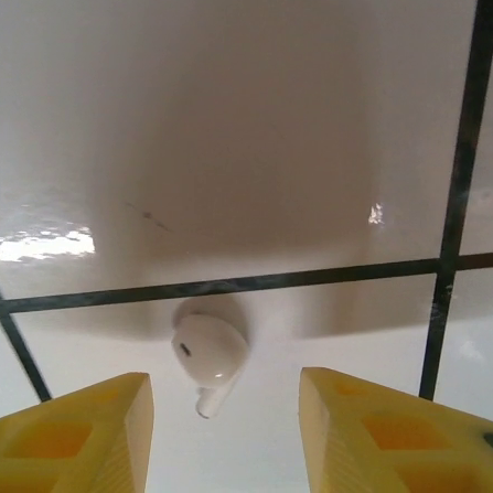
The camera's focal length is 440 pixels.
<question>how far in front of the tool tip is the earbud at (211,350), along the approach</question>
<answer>Still 0.010 metres.</answer>
